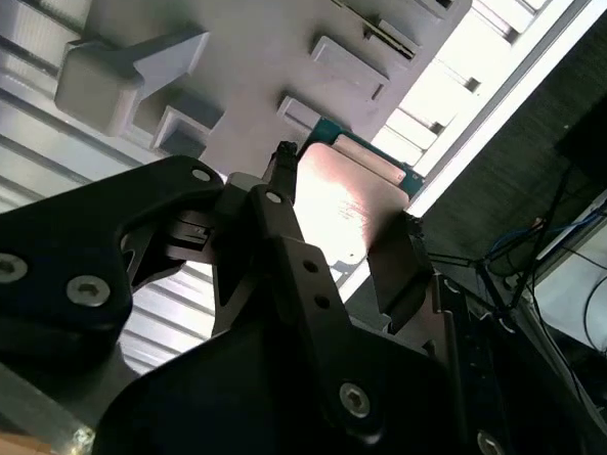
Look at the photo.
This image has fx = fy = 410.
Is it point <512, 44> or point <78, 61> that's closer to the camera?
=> Point <78, 61>.
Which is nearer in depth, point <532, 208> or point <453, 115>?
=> Point <453, 115>.
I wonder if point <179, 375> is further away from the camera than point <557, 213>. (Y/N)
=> N.
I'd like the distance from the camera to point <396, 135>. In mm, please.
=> 323 millimeters.
